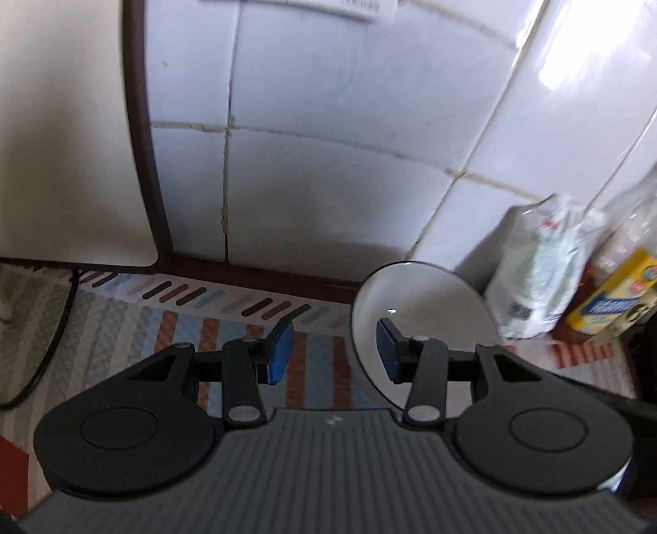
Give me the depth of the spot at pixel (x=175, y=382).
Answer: 6.8 centimetres.
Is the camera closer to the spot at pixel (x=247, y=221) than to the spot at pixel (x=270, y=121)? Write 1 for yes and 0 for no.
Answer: 0
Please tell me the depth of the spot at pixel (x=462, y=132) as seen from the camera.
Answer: 16.1 centimetres.
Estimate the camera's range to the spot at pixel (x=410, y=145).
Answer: 16.9 centimetres.
